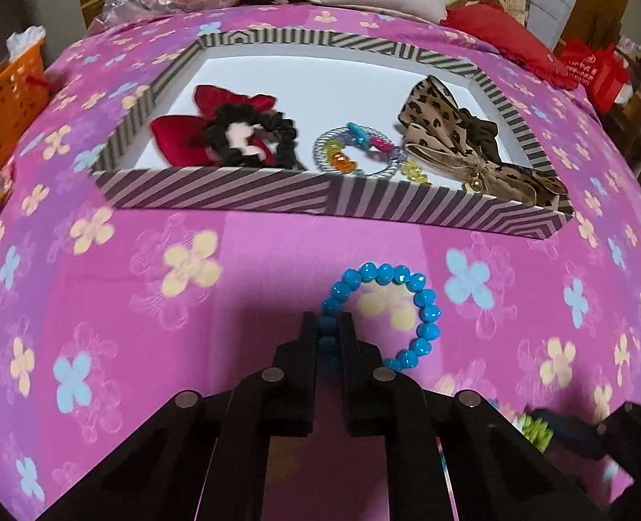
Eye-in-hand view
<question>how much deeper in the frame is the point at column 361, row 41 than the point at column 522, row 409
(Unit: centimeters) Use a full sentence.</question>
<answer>Relative to the point at column 522, row 409, the point at column 361, row 41 is further back by 11.7 cm.</answer>
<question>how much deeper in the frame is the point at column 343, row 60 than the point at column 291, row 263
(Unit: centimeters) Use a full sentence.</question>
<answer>Relative to the point at column 291, row 263, the point at column 343, row 60 is further back by 10.9 cm.</answer>
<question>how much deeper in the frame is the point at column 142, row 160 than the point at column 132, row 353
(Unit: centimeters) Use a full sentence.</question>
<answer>Relative to the point at column 132, row 353, the point at column 142, row 160 is further back by 5.4 cm.</answer>
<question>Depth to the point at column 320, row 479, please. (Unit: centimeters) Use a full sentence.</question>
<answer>The distance from the camera to the point at column 320, row 479 is 9.9 cm.</answer>
